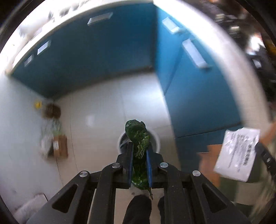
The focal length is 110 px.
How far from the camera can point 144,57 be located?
0.77 meters

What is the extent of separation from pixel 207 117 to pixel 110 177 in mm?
382

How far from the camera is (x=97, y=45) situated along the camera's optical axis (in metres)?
0.54

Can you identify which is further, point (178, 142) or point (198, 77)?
point (178, 142)

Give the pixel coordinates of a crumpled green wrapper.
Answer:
(138,136)

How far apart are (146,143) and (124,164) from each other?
40 mm

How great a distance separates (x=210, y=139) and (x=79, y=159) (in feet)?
3.36

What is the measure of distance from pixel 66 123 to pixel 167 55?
108.9 cm

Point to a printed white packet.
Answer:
(236,153)

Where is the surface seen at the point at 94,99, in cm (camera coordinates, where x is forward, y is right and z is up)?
(95.8, -42.9, 17.1)

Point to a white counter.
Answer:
[232,61]

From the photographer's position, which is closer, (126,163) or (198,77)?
(126,163)

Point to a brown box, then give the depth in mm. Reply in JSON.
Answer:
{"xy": [60, 146], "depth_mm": 734}

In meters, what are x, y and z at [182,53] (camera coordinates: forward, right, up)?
(0.361, 0.191, 0.271)

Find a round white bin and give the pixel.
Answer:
(156, 139)

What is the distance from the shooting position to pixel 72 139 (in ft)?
2.89

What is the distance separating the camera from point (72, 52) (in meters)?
0.51

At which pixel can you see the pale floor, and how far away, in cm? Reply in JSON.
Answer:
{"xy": [96, 120], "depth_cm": 91.1}

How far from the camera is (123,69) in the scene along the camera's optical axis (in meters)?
0.89

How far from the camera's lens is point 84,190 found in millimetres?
50

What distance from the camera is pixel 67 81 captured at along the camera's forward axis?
0.78m

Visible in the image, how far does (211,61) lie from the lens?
0.22m

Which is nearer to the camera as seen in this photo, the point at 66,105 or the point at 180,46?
the point at 180,46
